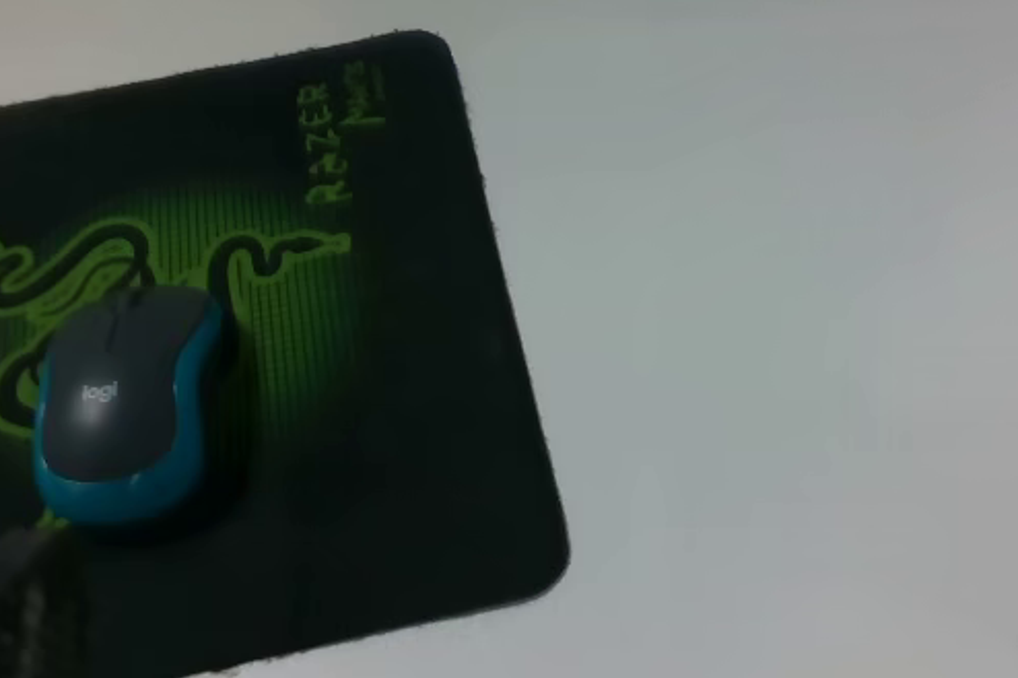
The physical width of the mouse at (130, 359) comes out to 5.3 cm.
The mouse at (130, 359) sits 40.4 cm from the camera.
